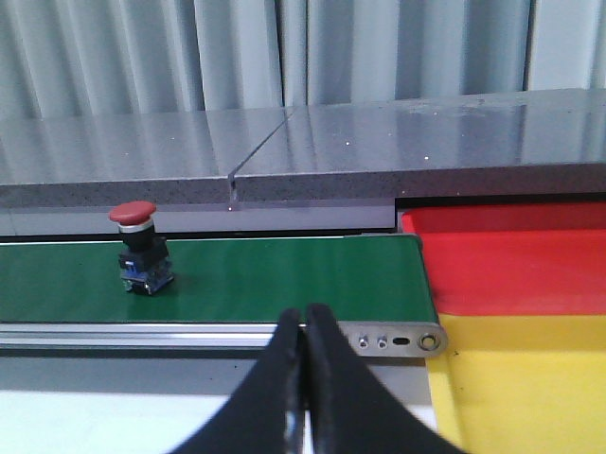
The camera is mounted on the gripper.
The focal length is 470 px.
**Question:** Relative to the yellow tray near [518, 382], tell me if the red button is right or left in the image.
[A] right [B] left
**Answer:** B

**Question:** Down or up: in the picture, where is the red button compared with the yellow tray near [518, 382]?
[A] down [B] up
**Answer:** B

